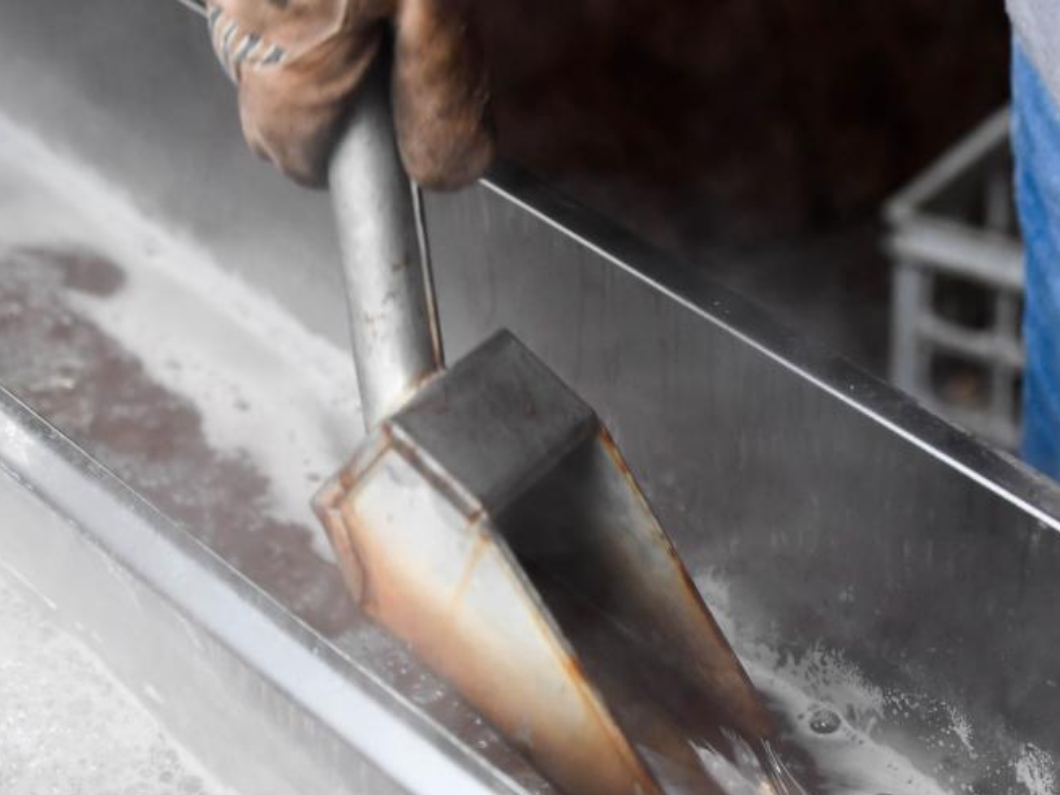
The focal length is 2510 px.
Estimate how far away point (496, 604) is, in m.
1.12
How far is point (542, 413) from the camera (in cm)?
113.5
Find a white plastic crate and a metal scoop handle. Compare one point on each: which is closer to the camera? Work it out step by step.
White plastic crate: pixel (962, 287), depth: about 206.7 cm
Metal scoop handle: pixel (382, 258), depth: about 116.1 cm
Compare the depths: 116.1 < 206.7
Closer to the camera: metal scoop handle
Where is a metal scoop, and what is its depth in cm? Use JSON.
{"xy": [560, 596], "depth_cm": 119.4}
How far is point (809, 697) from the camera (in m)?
1.37
